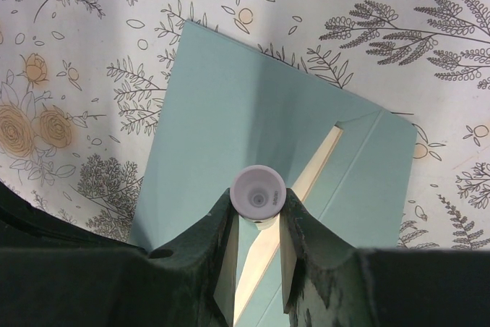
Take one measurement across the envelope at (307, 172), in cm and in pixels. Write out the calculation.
Real size ≈ 14.6 cm
Edge pixels: (155, 132), (404, 198)
Size in pixels = sqrt((404 - 155)^2 + (198 - 132)^2) = 258 px
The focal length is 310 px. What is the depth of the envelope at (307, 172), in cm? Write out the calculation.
Depth = focal length * real size / size in pixels = 310 * 14.6 / 258 = 17.5 cm
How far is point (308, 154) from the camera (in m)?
0.167
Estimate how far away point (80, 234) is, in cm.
18.4
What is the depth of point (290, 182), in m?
0.175
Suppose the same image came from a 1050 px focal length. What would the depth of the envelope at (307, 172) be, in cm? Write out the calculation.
Depth = focal length * real size / size in pixels = 1050 * 14.6 / 258 = 59.4 cm
